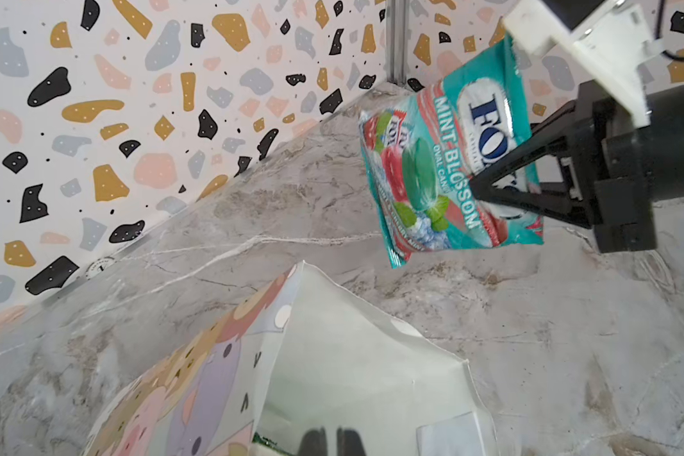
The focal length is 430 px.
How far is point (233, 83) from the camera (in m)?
0.618
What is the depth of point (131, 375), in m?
0.445
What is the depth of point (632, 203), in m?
0.217
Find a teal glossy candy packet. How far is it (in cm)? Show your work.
Location: (450, 130)
Opposite edges: (437, 83), (464, 248)
Apparent size = sqrt((464 - 437)^2 + (248 - 83)^2) = 167 px
Real size: about 11.6 cm
Distance = focal length * real size / apparent size = 430 * 11.6 / 167 = 29.9 cm
